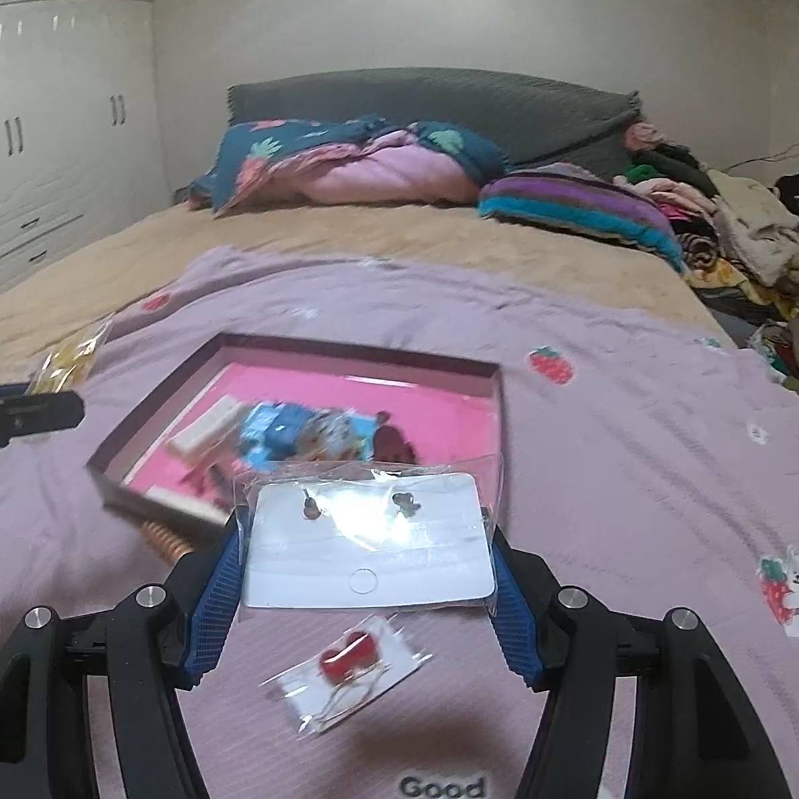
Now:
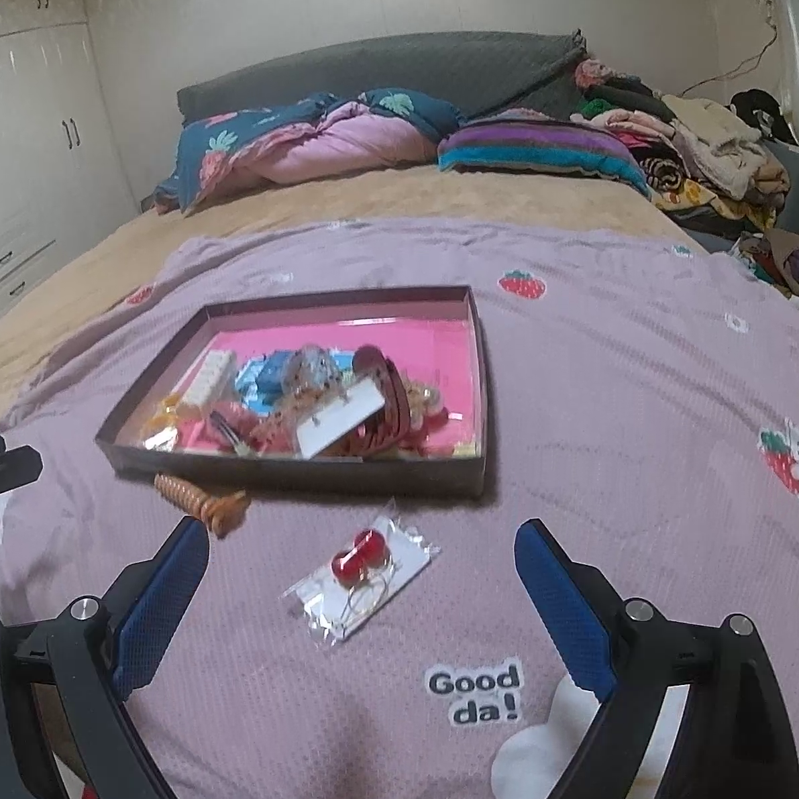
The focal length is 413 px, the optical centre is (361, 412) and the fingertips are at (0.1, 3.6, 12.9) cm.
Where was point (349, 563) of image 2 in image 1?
[337, 662]
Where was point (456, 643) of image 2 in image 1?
[432, 750]
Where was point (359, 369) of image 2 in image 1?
[378, 446]
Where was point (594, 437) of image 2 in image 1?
[602, 550]
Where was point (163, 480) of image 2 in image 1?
[151, 529]
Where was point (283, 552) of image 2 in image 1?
[271, 638]
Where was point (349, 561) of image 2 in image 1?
[338, 660]
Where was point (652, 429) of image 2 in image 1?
[660, 545]
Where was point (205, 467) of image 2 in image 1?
[198, 527]
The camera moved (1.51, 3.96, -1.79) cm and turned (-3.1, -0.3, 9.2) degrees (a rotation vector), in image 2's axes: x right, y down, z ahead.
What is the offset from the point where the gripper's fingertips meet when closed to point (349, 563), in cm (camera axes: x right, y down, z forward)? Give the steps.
Same point in image 1: (337, 662)
Lens distortion: too large to triangulate
Estimated depth ≈ 21.3 cm
Right of the camera ≈ -0.7 cm
Down from the camera ≈ 8.1 cm
From the fingertips = (right, down, depth) − fingertips = (-0.7, 8.1, 21.3) − (0.1, 3.6, 12.9) = (-0.8, 4.5, 8.4) cm
Is that point where the fingertips would close? no
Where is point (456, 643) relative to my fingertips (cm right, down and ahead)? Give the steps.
Same point in image 1: (432, 750)
Lens distortion: too large to triangulate
Estimated depth ≈ 18.3 cm
Right of the camera ≈ 4.8 cm
Down from the camera ≈ 11.7 cm
From the fingertips = (right, down, depth) − fingertips = (4.8, 11.7, 18.3) − (0.1, 3.6, 12.9) = (4.7, 8.1, 5.4) cm
Is that point where the fingertips would close? no
